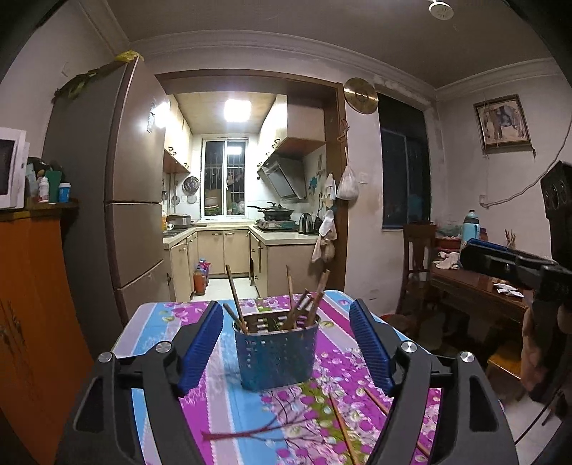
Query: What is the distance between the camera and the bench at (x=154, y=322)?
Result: Approx. 0.55 meters.
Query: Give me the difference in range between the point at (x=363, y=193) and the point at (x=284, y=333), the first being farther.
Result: Approx. 1.31 meters.
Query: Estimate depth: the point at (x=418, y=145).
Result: Approx. 1.89 meters.
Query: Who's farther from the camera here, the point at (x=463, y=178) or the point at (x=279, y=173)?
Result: The point at (x=279, y=173).
